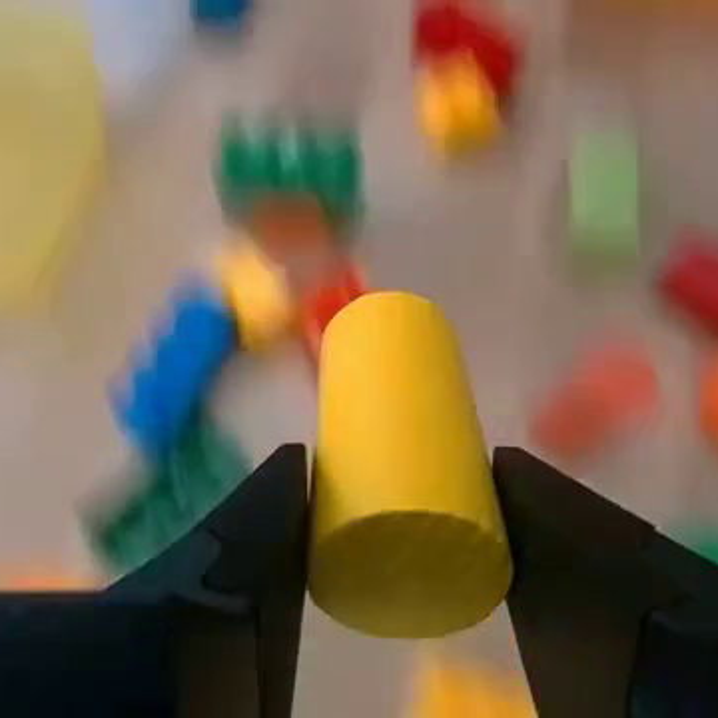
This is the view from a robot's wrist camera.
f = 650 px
Which way would a fan aimed from the yellow cylinder at <407, 549> at the light green block at <603, 158> push the air, right or left as seen by the camera?
Answer:
Right
If the yellow cylinder at <407, 549> had been mistakenly moved to exactly where the light green block at <603, 158> is, which way would it need to go back in the image, right or left?
Answer:
Left
Is the claim 'the light green block at <603, 158> is nearer the camera than the yellow cylinder at <407, 549>' true?
Answer:
No
Cropping away the upper part of the picture bit by bit, which of the yellow cylinder at <407, 549> or the light green block at <603, 158> is the last to remain?
Answer:
The yellow cylinder
Suppose the light green block at <603, 158> and the yellow cylinder at <407, 549> were shifted, keeping their distances from the camera, so it looked straight through both. Which would be in front, the light green block at <603, 158> or the yellow cylinder at <407, 549>?
Answer:
The yellow cylinder
